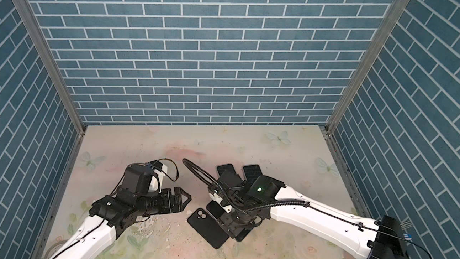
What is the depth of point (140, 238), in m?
0.90
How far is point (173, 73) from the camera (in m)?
1.05
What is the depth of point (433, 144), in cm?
73.5
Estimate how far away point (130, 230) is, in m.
0.91
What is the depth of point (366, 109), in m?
1.02
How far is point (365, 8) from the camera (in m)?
0.86
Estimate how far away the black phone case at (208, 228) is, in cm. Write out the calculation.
Edges: (193, 212), (223, 243)
Real size: about 15.1 cm
Size in the image = sqrt((223 - 193)^2 + (243 - 212)^2) = 43 px
Focal length: about 260 px
Depth = focal length * real size / size in the image = 260 * 15.1 / 43 = 91.3 cm
